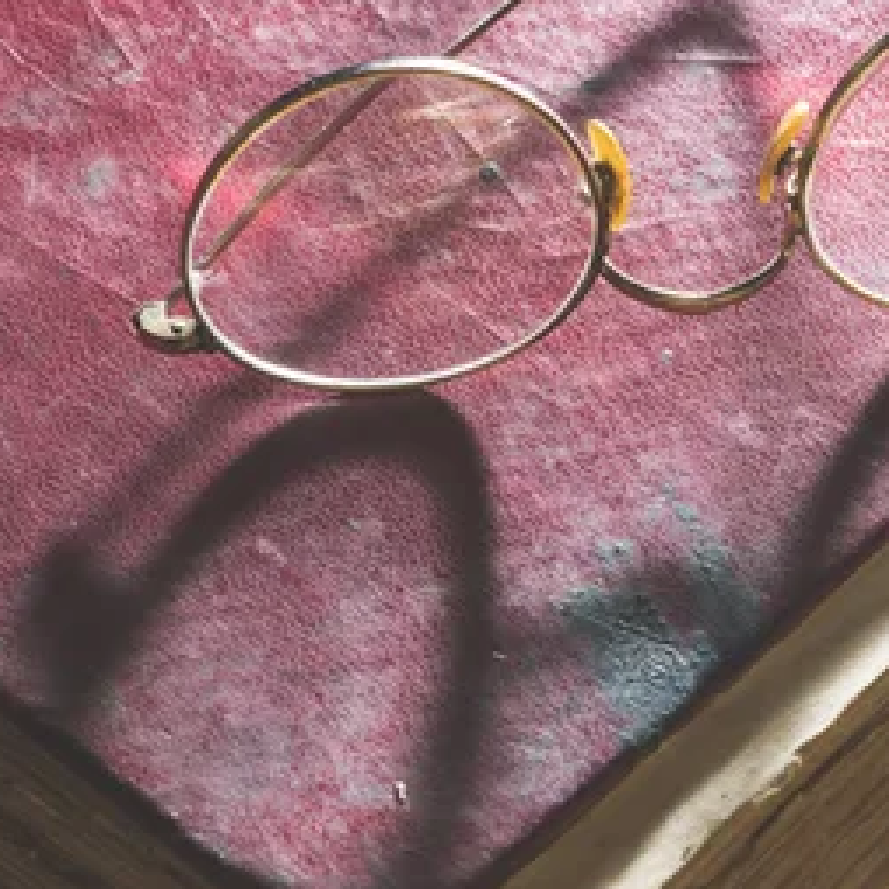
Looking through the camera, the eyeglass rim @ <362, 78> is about 42.0cm away.
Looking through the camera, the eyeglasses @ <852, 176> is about 44.4cm away.
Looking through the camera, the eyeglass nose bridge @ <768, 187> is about 43.9cm away.
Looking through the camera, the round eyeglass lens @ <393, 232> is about 43.7cm away.
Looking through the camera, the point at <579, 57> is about 45.3cm away.
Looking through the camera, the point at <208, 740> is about 40.2cm away.
